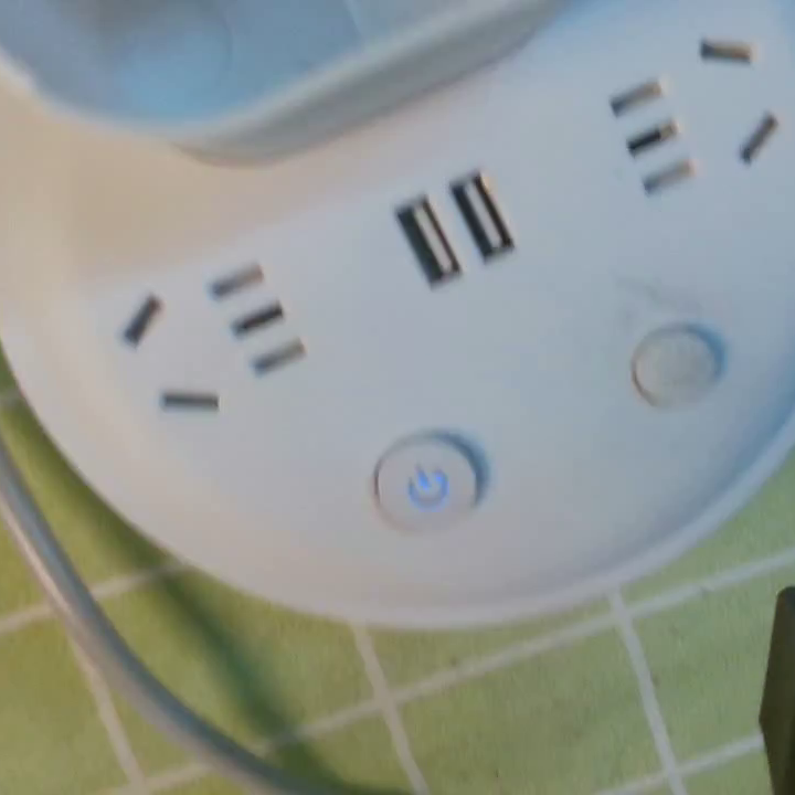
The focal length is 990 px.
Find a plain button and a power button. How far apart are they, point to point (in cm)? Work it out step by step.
Plain button: pixel (677, 363), depth ≈ 16.3 cm
Power button: pixel (427, 484), depth ≈ 16.3 cm
Difference in the image plane ≈ 4.5 cm
Depth difference = 16.3 - 16.3 = 0.0 cm
Straight-line distance = sqrt(difference in the image plane^2 + depth difference^2) = sqrt(4.5^2 + 0.0^2) = 4.5 cm
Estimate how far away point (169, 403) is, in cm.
15.5
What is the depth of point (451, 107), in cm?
14.9
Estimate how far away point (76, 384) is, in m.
0.15
